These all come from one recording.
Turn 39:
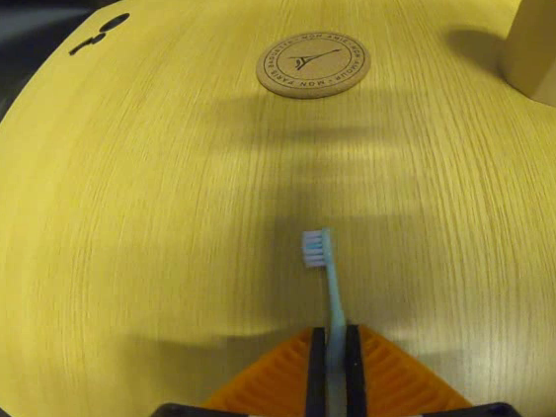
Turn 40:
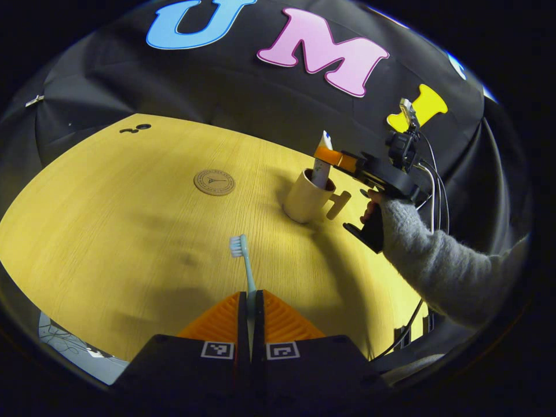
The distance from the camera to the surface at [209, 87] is 45.1 cm.
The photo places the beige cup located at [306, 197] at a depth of 37.3 cm.
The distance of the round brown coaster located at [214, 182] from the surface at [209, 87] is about 39.0 cm.
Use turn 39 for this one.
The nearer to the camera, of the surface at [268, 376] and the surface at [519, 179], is the surface at [268, 376].
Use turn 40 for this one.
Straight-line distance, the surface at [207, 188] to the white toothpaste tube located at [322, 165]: 24.6 cm.
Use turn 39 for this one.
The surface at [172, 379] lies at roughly 16.1 cm from the camera.
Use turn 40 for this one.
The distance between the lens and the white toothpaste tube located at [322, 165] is 35.2 cm.
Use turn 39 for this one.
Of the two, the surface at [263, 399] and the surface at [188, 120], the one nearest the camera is the surface at [263, 399].
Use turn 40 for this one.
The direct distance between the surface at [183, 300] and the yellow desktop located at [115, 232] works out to 17.3 cm.
